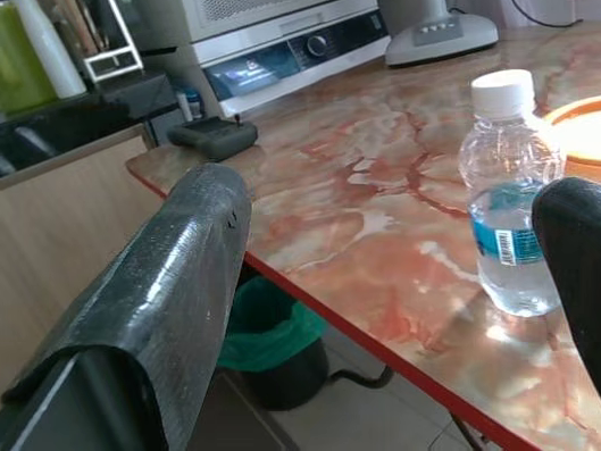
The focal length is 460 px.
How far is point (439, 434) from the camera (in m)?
0.945
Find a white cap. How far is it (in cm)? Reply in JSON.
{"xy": [502, 93], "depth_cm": 21.8}
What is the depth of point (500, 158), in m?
0.225
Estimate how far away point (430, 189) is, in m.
0.434
